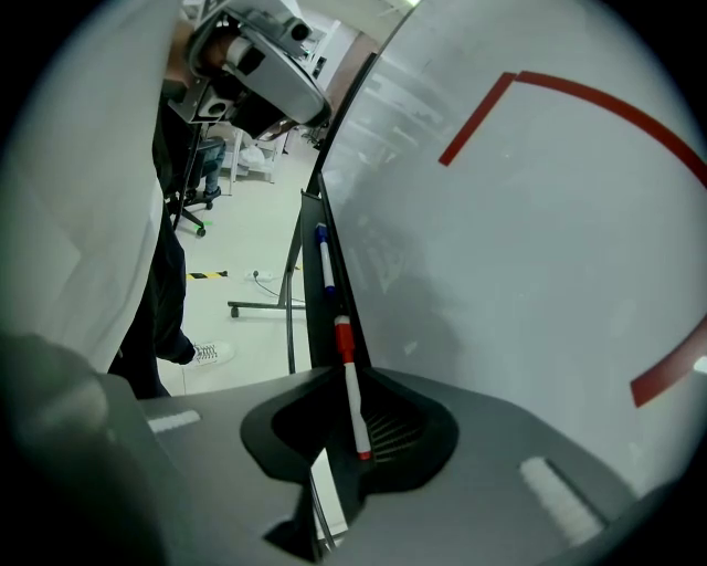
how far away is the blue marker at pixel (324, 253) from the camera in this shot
7.7 inches

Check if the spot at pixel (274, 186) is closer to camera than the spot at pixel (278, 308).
no

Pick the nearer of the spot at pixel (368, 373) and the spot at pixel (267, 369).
the spot at pixel (368, 373)

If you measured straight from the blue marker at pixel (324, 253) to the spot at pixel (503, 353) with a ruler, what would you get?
7.2 inches

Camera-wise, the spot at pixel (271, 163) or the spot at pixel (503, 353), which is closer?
the spot at pixel (503, 353)

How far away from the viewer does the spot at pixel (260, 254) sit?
41.3 inches

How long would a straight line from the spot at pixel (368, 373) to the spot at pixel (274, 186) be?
81.3 inches

